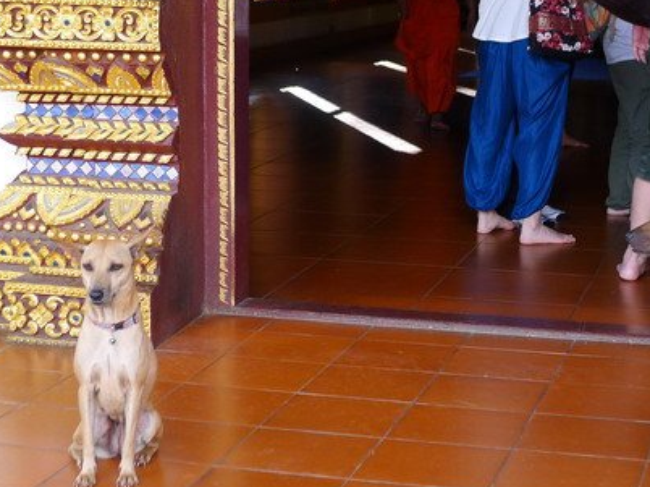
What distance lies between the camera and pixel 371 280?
21.2 ft

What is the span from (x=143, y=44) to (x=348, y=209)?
2830mm

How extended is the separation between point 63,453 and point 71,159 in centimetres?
154

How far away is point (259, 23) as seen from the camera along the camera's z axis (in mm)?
17856

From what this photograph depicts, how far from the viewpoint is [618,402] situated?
4.91 meters

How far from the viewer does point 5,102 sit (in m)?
6.01

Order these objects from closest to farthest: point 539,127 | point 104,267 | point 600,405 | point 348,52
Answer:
point 104,267 → point 600,405 → point 539,127 → point 348,52

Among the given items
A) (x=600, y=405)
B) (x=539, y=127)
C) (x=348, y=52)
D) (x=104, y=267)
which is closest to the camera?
(x=104, y=267)

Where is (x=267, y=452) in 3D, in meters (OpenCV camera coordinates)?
(-0.17, 0.61, 4.49)

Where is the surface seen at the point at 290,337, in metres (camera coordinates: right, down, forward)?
(-0.13, 0.34, 5.67)

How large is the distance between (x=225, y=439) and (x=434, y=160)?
534 centimetres

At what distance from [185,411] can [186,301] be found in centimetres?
99

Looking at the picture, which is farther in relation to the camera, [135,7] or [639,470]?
[135,7]

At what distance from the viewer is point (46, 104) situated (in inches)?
225

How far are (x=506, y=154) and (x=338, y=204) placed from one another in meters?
1.27

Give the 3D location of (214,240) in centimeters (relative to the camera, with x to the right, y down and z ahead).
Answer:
(-42, -1, 592)

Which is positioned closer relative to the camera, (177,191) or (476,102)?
(177,191)

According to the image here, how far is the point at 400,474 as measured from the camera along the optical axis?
4294 millimetres

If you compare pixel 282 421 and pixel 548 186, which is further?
pixel 548 186

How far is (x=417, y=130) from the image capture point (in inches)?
443

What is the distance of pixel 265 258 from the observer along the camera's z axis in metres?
6.94

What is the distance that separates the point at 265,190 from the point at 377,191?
626 millimetres

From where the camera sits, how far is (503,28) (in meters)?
6.97
